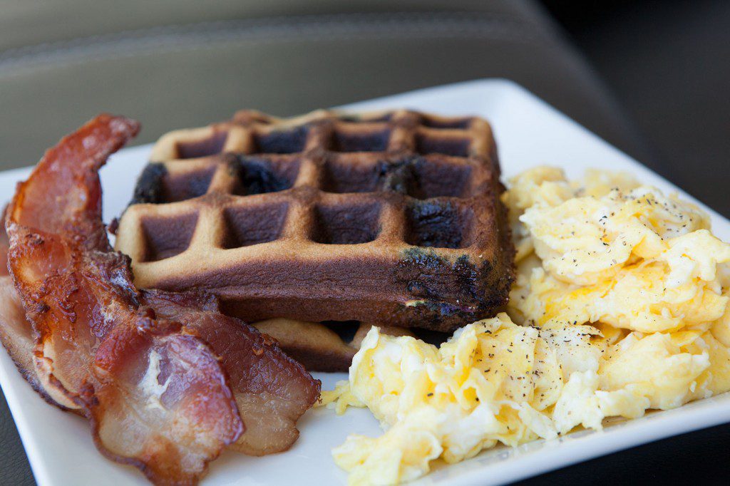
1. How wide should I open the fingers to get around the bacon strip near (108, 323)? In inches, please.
1.2 inches
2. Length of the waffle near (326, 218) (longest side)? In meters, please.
0.113 meters
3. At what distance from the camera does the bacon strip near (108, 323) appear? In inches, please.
10.9 inches
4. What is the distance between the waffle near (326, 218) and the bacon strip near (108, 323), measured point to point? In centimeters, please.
7.2 centimeters
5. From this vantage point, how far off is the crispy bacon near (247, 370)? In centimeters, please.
27.9 centimeters
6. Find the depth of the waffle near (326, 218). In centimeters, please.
31.3 centimeters
